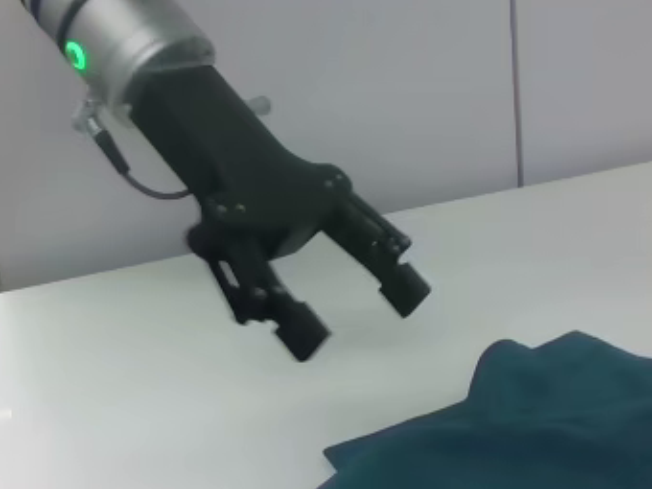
Let me know the depth of the point at (643, 167).
[a] 849 mm [b] 488 mm
a
Let me check the distance from the white tabletop at (93, 459) to the point at (447, 465).
[a] 128 mm [b] 192 mm
b
Which is the closer of the two, the white tabletop at (93, 459) or the point at (618, 22)?
[a] the point at (618, 22) [b] the white tabletop at (93, 459)
b
How much distance separates the camera from the point at (121, 472)?
[a] 597 mm [b] 892 mm
a
Depth to the point at (256, 29), please.
[a] 204 mm [b] 781 mm [c] 499 mm [d] 319 mm
b
Can you tell how far the point at (447, 465) is from the camera?
[a] 1061 mm [b] 286 mm [c] 148 mm [d] 550 mm
d
